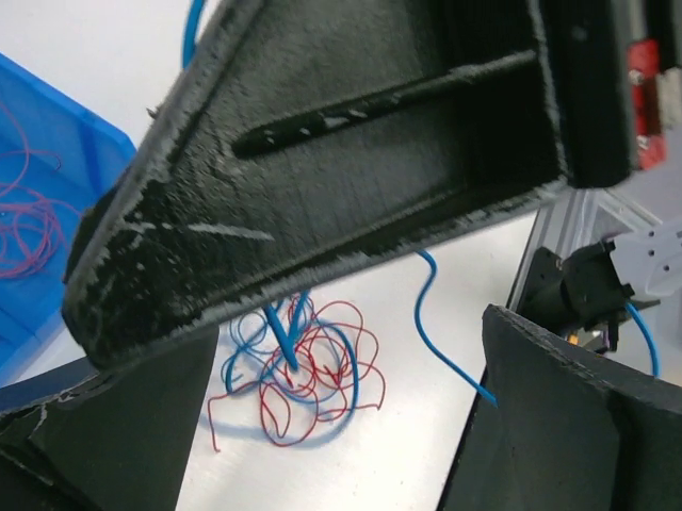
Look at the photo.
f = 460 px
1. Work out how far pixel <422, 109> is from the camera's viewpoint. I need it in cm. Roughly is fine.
approximately 8 centimeters
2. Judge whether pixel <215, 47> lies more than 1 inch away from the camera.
yes
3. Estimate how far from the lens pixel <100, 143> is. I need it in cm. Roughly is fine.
approximately 37 centimeters
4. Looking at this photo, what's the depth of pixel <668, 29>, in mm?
approximately 71 millimeters
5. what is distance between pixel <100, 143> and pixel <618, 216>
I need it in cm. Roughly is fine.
approximately 71 centimeters
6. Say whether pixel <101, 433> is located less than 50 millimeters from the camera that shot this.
no
